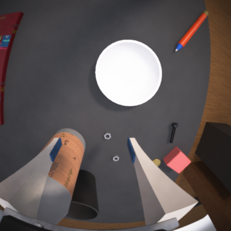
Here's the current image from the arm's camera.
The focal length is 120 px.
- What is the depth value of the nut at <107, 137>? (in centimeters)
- ~18.3 cm
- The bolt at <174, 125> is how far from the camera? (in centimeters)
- ~17.1 cm
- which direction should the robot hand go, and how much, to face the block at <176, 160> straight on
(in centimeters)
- right by 14.2 cm, down by 7.5 cm
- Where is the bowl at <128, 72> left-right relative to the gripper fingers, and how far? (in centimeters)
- right by 4.5 cm
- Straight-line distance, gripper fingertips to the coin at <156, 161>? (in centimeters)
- ~15.3 cm
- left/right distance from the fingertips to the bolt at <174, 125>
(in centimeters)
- right by 12.4 cm
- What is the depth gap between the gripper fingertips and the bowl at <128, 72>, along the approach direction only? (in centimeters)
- ~6.3 cm
